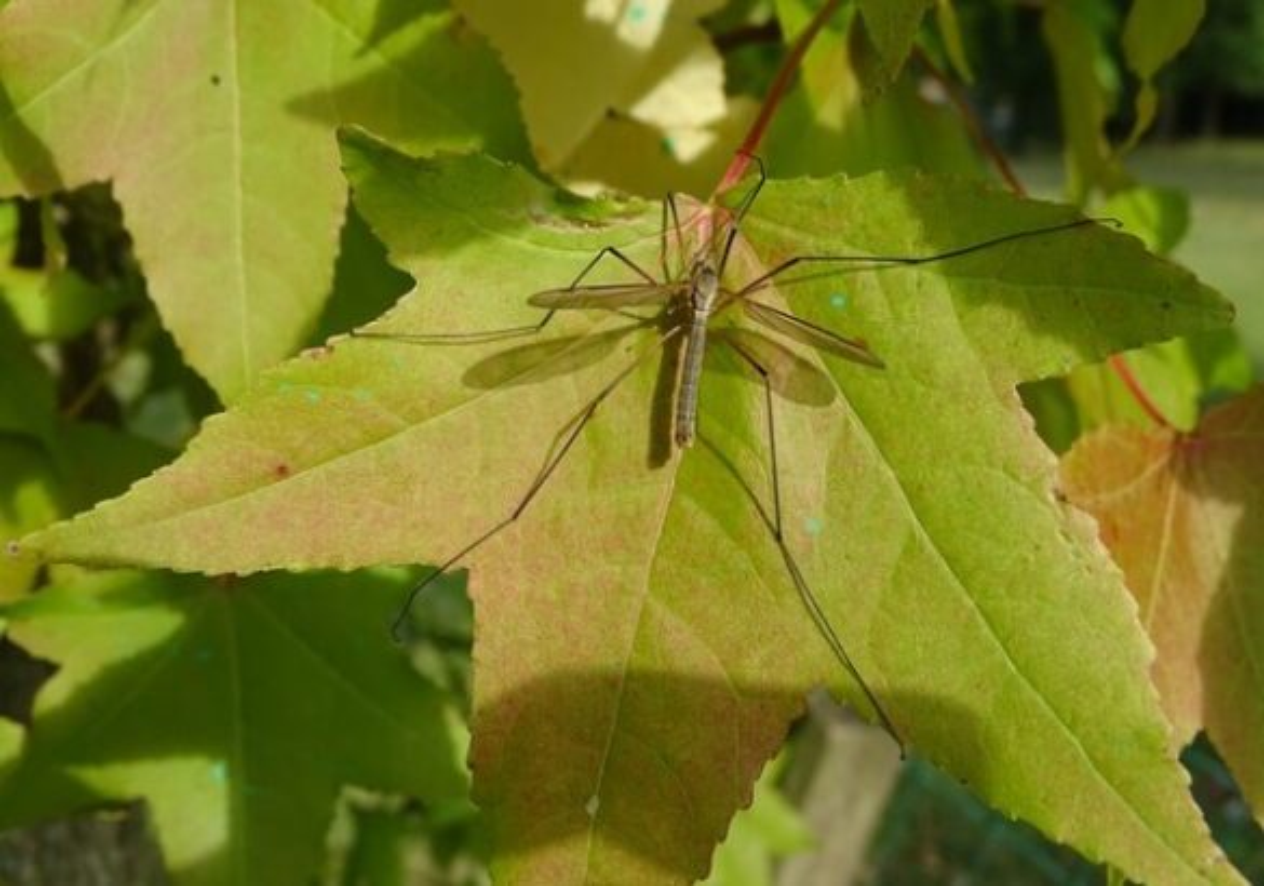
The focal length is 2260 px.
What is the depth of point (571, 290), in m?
0.208
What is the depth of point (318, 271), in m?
0.213
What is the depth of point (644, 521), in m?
0.205
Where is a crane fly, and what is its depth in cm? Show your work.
Position in the image: (696, 333)
Endpoints: (353, 333), (1092, 223)
Span in pixels = √((1092 - 353)² + (333 - 223)²) = 747 px
Physical span ≈ 7.0 cm
Distance from the camera = focal length × physical span / span in pixels = 2260 × 7.0 / 747 = 21.2 cm
